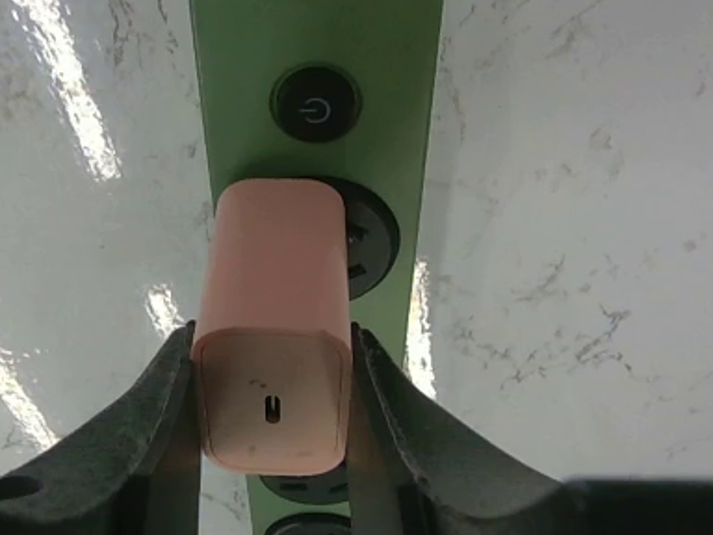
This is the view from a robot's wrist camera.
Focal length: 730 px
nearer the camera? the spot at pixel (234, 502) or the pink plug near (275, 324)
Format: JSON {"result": "spot at pixel (234, 502)"}
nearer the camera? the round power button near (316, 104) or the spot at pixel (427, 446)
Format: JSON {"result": "spot at pixel (427, 446)"}
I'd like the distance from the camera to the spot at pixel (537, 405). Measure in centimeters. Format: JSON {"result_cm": 25}
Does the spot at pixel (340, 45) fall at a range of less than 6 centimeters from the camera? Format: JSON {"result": false}
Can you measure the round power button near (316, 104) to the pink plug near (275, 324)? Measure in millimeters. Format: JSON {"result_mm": 44}
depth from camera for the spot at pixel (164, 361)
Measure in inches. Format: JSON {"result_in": 5}
